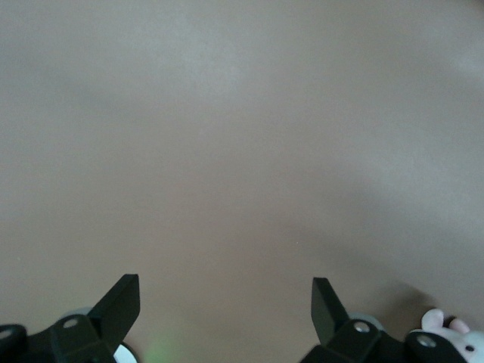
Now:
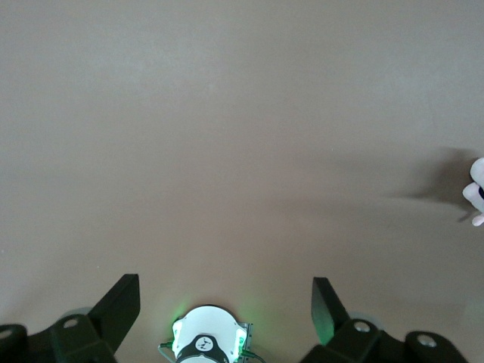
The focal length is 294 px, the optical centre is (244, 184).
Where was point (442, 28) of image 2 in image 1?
[446, 173]
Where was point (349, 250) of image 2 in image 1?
[274, 342]
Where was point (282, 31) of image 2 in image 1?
[291, 108]
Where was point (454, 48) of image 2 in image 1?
[450, 196]
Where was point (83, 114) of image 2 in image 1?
[60, 103]
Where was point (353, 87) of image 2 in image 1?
[339, 191]
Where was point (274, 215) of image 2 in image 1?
[213, 280]
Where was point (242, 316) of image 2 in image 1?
[144, 361]
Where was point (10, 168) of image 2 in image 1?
out of view
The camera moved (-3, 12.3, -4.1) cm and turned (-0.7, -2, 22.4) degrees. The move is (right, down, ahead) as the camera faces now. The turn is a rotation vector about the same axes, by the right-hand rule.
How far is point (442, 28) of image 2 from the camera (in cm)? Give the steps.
In image 1: (446, 173)
Lens distortion: small
Corrected for the turn = (446, 173) rotated by (0.7, 2, -22.4) degrees = (441, 89)
Shift in y = 89 - 28 = 61 px
Pixels from centre = 89 - 184 = -95 px
Depth = (focal length * move down - pixels from centre * move ahead) / shift = (294 * 12.3 - (-95) * (-4.1)) / 61 = (3616.2 - 389.5) / 61 = 3226.7 / 61 = 52.9 cm
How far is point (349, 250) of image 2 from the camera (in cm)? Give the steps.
In image 1: (274, 342)
Lens distortion: small
Corrected for the turn = (274, 342) rotated by (0.7, 2, -22.4) degrees = (341, 313)
Shift in y = 313 - 250 = 63 px
Pixels from centre = 313 - 184 = 129 px
Depth = (focal length * move down - pixels from centre * move ahead) / shift = (294 * 12.3 - 129 * (-4.1)) / 63 = (3616.2 - (-528.9)) / 63 = 4145.1 / 63 = 65.8 cm
